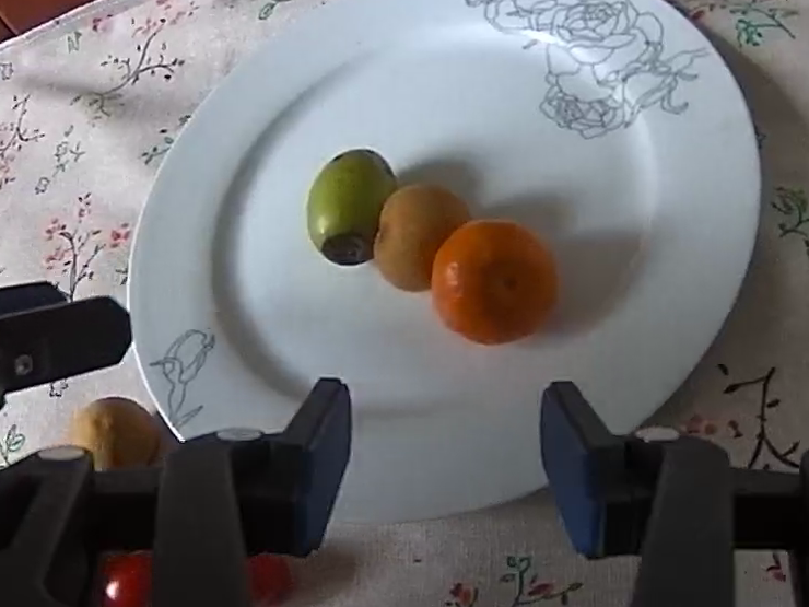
Which would survive longer if the image were gradually cropped from the left: the red fruit at (270,584) or the brown fruit at (422,214)?
the brown fruit
Scanning the photo from left to right, which object comes up first: the small orange at (494,279) or the red fruit at (270,584)?
the red fruit
When shrinking the frame from the right edge only, which survives the crop longest, the small orange at (494,279) or the green fruit at (349,195)?
the green fruit
